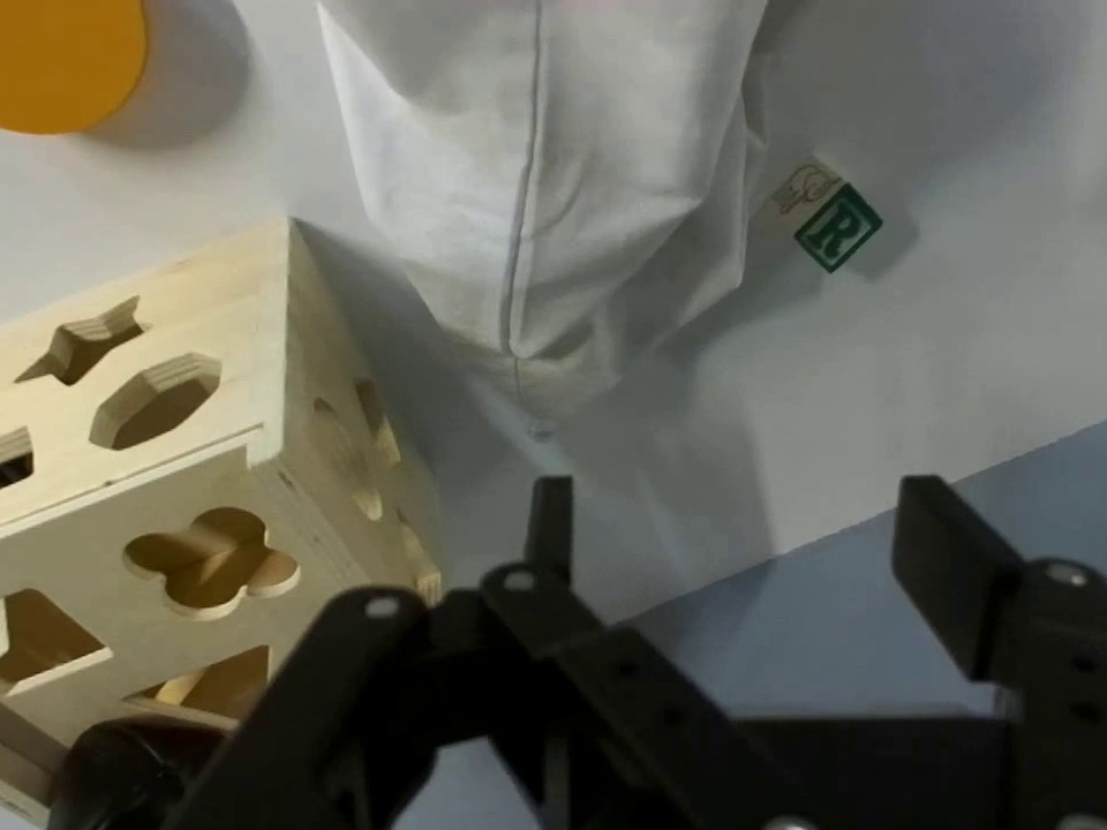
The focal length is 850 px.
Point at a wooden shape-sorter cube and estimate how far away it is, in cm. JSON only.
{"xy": [224, 300], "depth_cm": 27.9}
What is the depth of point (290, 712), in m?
0.094
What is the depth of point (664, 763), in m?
0.080
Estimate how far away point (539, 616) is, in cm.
11.3
